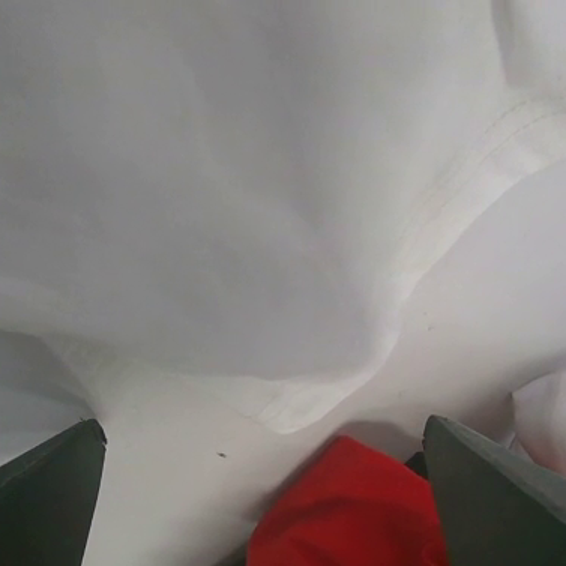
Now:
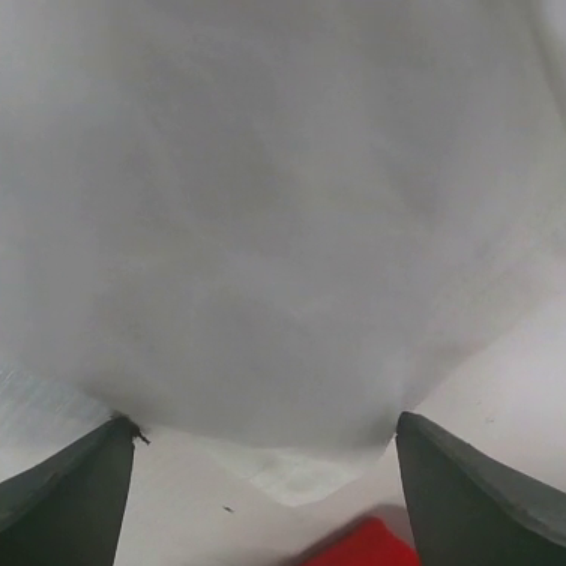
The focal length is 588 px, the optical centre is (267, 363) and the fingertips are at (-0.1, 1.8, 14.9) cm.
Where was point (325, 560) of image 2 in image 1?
[305, 483]
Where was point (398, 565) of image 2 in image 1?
[375, 472]
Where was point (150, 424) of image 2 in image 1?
[163, 379]
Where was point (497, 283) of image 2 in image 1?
[450, 203]
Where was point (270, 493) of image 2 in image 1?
[274, 423]
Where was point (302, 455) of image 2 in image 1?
[304, 382]
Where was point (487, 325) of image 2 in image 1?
[441, 242]
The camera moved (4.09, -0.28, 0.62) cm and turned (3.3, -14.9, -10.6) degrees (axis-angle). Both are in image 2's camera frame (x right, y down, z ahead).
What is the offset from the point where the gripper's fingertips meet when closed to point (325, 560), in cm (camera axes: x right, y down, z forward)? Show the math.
Same point in image 1: (305, 483)
Lens distortion: small
Without the rotation = (305, 483) rotated by (-3.3, 14.9, 10.6) degrees = (438, 545)
Disparity in x = 438 - 325 = 113 px
Pixels from centre = 438 - 267 = 171 px
Depth = (focal length * move right - pixels from centre * move ahead) / disparity = (588 * 4.09 - 171 * 0.62) / 113 = (2404.92 - 106.02) / 113 = 2298.9 / 113 = 20.3 cm
Right of the camera = (x - centre x) * depth / focal length = (325 - 267) * 20.3 / 588 = 2.0 cm
Down from the camera = (y - centre y) * depth / focal length = (560 - 363) * 20.3 / 588 = 6.8 cm
Offset = (right, down, depth) - fingertips = (2.0, 6.8, 20.3) - (-0.1, 1.8, 14.9) = (2.1, 5.0, 5.4) cm
Would the fingertips close on that exact spot? no
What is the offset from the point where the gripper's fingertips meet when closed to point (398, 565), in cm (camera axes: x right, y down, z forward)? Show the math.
Same point in image 1: (375, 472)
Lens distortion: small
Without the rotation = (375, 472) rotated by (-3.3, 14.9, 10.6) degrees = (518, 553)
Disparity in x = 518 - 398 = 120 px
Pixels from centre = 518 - 267 = 251 px
Depth = (focal length * move right - pixels from centre * move ahead) / disparity = (588 * 4.09 - 251 * 0.62) / 120 = (2404.92 - 155.62) / 120 = 2249.3 / 120 = 18.7 cm
Right of the camera = (x - centre x) * depth / focal length = (398 - 267) * 18.7 / 588 = 4.2 cm
Down from the camera = (y - centre y) * depth / focal length = (565 - 363) * 18.7 / 588 = 6.4 cm
Offset = (right, down, depth) - fingertips = (4.2, 6.4, 18.7) - (-0.1, 1.8, 14.9) = (4.3, 4.6, 3.8) cm
Would the fingertips close on that exact spot? no
